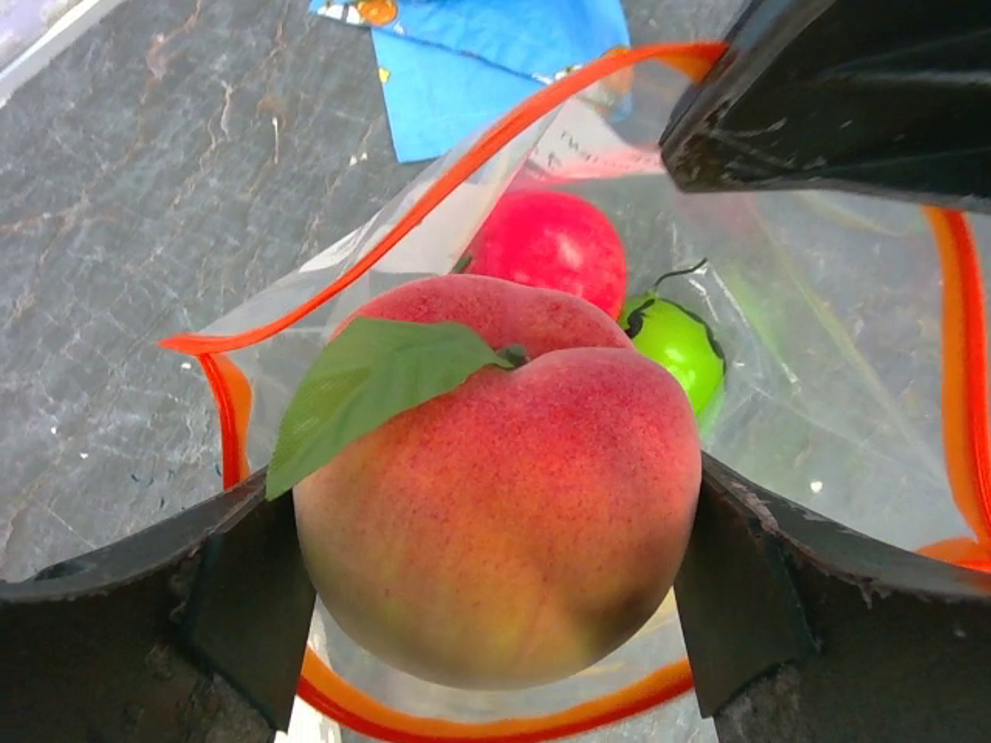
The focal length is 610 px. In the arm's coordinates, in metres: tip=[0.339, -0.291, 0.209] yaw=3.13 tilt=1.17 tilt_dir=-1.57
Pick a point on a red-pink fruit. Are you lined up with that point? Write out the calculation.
Red-pink fruit: pixel (493, 537)
Spot straight below the gripper: (495, 448)
Offset right in the image ≈ 0.001 m
Offset up in the image ≈ -0.023 m
Image right, in the arm's axes = (cos(yaw), sin(yaw)) = (cos(3.13), sin(3.13)) = (-1.000, 0.012)
Image up, in the arm's axes = (-sin(yaw), cos(yaw)) = (-0.012, -1.000)
Move = offset right × image right + offset up × image up = 0.001 × (-1.000, 0.012) + (-0.023) × (-0.012, -1.000) = (-0.001, 0.023) m
New position = tip + move = (0.339, -0.291) + (-0.001, 0.023) = (0.338, -0.268) m
Distance to move = √((-0.001)² + 0.023²) = 0.023 m
Lined up (within 0.02 m)? 0.023 ≥ 0.02, so no
